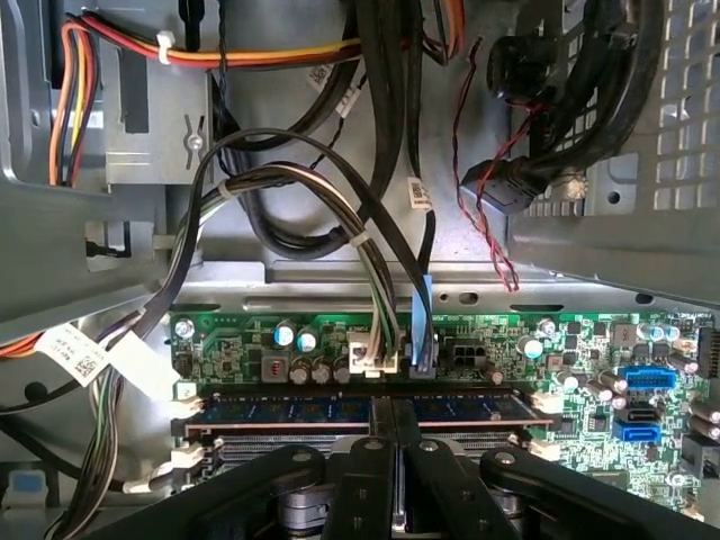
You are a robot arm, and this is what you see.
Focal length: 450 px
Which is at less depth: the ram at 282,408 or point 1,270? Point 1,270.
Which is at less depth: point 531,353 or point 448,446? Point 448,446.
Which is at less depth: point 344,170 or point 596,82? Point 596,82.
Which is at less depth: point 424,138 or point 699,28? Point 699,28.
